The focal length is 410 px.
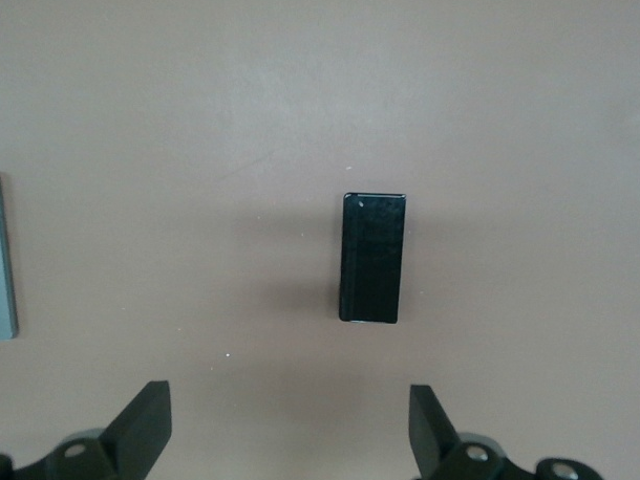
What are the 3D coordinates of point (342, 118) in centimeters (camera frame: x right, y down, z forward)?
(2.5, -13.7, 46.0)

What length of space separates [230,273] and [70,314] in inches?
8.33

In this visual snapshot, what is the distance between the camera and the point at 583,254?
0.487 meters

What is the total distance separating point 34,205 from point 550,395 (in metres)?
0.688

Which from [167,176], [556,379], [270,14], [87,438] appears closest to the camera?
[87,438]

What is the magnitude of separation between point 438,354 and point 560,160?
0.274 metres

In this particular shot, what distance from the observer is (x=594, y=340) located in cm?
50.8

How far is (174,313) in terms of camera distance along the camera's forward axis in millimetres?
505

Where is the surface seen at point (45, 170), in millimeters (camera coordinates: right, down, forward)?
(-321, -82, 472)

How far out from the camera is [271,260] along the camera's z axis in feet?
1.616

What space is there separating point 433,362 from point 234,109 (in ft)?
1.287

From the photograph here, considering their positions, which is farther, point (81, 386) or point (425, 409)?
point (81, 386)

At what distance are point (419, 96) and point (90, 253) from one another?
42.9 centimetres

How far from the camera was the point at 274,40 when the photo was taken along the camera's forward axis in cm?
44.4

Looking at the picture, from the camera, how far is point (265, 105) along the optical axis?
45.7 cm

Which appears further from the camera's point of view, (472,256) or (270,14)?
(472,256)

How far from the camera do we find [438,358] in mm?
515

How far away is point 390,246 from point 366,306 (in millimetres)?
79

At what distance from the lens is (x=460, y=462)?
10.0 cm

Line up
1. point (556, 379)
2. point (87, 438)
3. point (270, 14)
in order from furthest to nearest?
point (556, 379)
point (270, 14)
point (87, 438)

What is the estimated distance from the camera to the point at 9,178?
47.4cm

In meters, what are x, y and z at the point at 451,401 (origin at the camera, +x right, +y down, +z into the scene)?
(0.172, 0.212, 0.526)

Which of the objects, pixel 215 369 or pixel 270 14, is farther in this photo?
pixel 215 369
